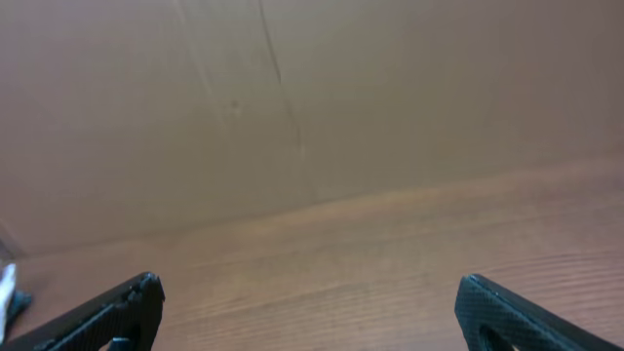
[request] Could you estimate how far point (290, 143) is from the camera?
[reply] about 25.0in
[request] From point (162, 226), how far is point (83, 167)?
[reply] about 8.5in
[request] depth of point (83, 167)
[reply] about 27.7in
